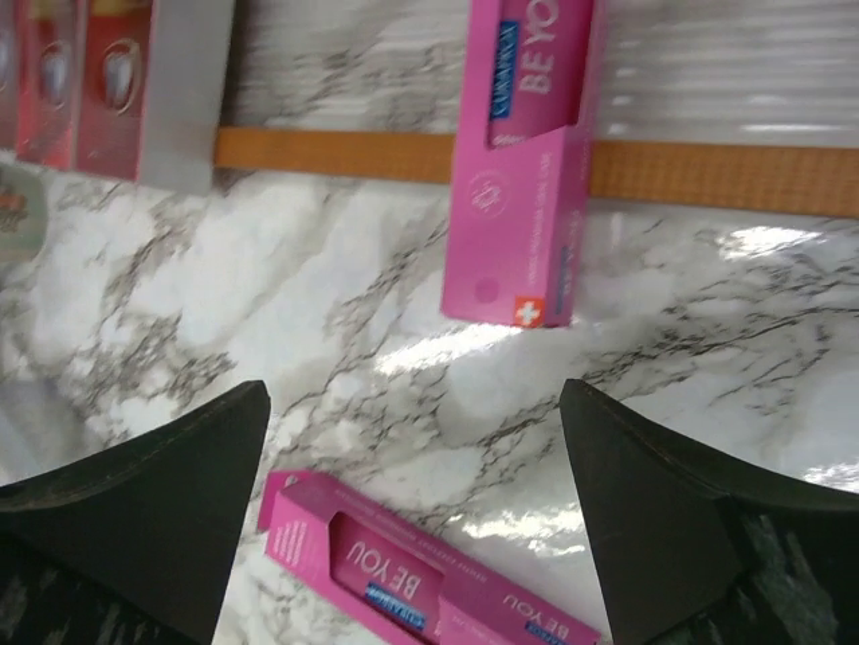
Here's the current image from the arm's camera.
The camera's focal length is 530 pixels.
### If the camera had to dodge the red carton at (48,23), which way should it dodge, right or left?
right

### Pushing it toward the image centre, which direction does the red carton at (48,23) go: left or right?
right

